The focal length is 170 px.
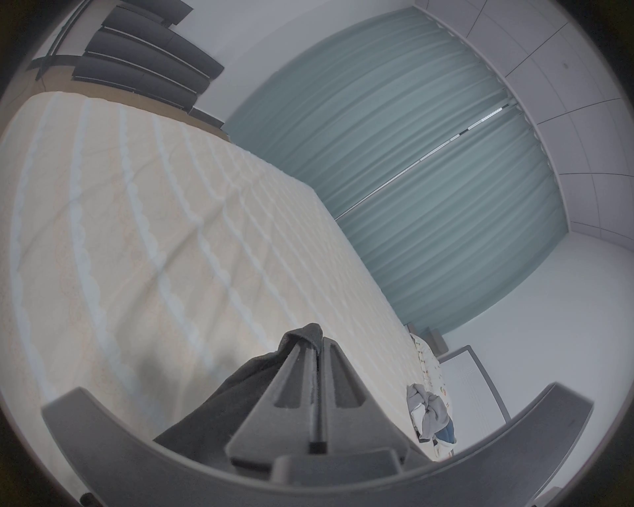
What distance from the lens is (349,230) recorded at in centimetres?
154.6

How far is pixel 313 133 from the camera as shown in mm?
1446

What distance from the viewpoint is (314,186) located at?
61.32 inches

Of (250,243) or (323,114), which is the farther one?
(323,114)

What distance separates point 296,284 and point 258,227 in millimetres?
142

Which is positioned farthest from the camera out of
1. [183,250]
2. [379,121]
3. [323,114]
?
[323,114]

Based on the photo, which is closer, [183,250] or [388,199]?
[183,250]

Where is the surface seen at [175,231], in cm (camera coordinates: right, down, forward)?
(-17.6, -2.8, 17.7)

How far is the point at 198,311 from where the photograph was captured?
15.7 centimetres

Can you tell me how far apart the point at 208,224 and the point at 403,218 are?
4.963ft

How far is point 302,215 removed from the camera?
0.657m

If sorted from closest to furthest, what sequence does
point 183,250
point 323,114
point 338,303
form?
point 183,250 → point 338,303 → point 323,114

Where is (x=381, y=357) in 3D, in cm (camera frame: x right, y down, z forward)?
(22.2, 35.1, 50.5)

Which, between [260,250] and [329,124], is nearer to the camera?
[260,250]

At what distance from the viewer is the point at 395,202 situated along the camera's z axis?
1.382 metres

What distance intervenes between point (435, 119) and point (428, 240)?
3.678 feet

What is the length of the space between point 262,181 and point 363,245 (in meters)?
1.207

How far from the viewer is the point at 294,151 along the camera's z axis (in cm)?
154.1

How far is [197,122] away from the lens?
1192 mm

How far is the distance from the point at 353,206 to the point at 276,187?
1.035 m

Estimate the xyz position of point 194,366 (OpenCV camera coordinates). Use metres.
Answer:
(-0.114, 0.105, 0.121)

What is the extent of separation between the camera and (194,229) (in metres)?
0.205

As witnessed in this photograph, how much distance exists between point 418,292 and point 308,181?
1.527 m
